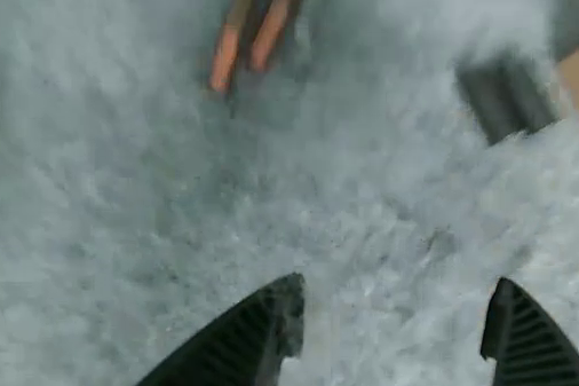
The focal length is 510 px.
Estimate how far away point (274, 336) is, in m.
0.105
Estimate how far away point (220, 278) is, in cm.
22.1
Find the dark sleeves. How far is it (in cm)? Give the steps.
Location: (505, 94)
Endpoints: (474, 112), (533, 79)
Size in the image = √((533 − 474)² + (112 − 79)²) = 68 px
True size ≈ 3.0 cm
Distance = focal length × true size ÷ size in the image = 510 × 3.0 ÷ 68 = 22.5 cm
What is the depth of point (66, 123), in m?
0.223
